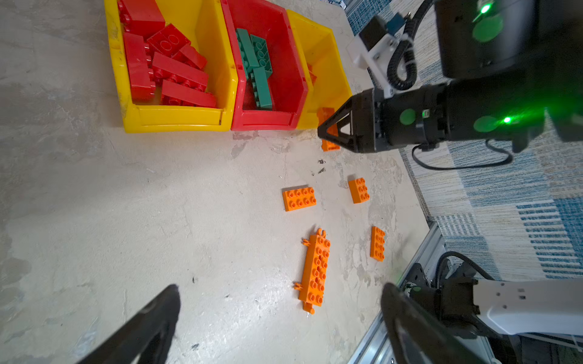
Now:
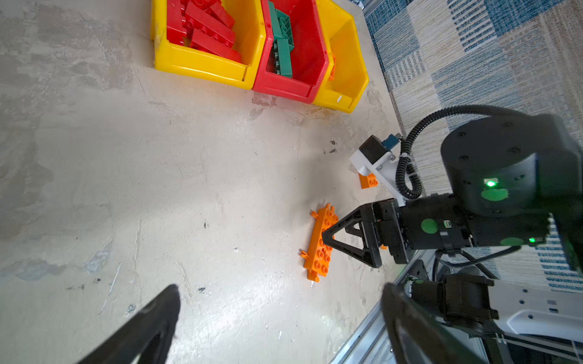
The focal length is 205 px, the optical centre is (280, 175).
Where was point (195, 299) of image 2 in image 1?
[189, 358]
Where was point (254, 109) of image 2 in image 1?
[236, 146]
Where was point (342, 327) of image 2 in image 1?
[341, 350]
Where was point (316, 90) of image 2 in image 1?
[298, 116]
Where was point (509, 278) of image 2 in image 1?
[506, 271]
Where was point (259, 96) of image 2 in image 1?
[240, 130]
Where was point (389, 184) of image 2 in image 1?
moved
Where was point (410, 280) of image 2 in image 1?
[408, 288]
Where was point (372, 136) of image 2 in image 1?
moved
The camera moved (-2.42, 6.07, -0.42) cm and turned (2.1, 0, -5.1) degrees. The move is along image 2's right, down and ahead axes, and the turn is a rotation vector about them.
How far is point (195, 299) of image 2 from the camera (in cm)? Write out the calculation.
In image 1: (189, 358)
Lens distortion: small, but non-square pixels can throw off triangulation
Depth by eye ≈ 22.2 cm
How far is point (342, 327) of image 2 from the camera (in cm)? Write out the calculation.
In image 1: (341, 350)
Lens distortion: small, but non-square pixels can throw off triangulation
Depth by eye ≈ 33.3 cm
